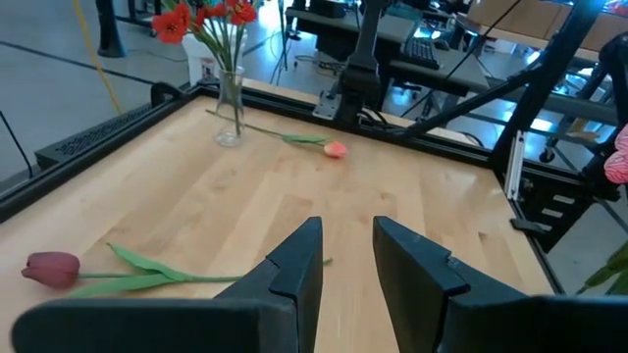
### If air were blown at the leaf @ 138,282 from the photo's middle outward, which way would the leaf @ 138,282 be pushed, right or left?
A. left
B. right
A

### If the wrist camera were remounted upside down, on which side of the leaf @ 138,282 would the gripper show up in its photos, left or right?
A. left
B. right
A

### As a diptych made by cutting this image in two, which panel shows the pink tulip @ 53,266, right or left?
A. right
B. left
B

